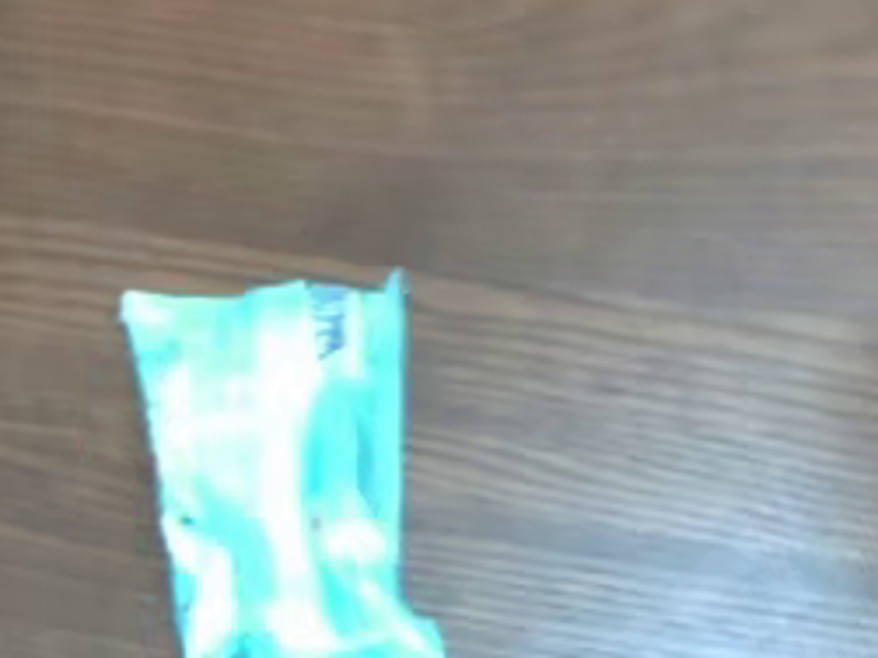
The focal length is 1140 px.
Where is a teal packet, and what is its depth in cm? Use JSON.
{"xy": [271, 369], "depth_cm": 30.7}
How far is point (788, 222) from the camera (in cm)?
36.8
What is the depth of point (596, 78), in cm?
39.3
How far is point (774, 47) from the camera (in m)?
0.40
